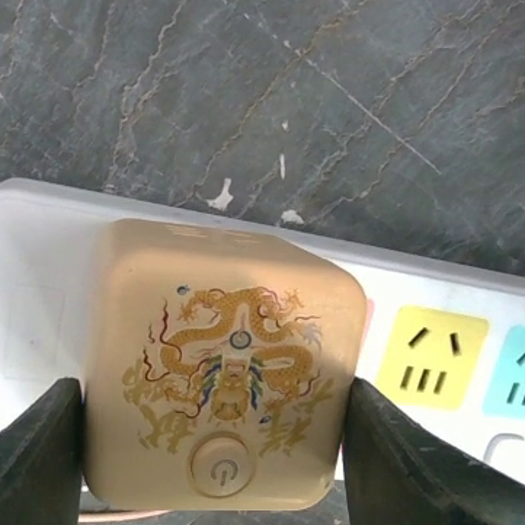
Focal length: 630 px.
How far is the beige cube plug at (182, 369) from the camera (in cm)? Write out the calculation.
Actual size ≈ 5.3 cm
Opposite edges: (89, 360), (348, 386)
Size in pixels = √((348 - 89)² + (386 - 360)²) = 260 px
Depth = focal length · actual size / size in pixels = 630 · 5.3 / 260 = 12.8 cm
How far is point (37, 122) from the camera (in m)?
0.19
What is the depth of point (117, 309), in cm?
11.8
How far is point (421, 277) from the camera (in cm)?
19.8
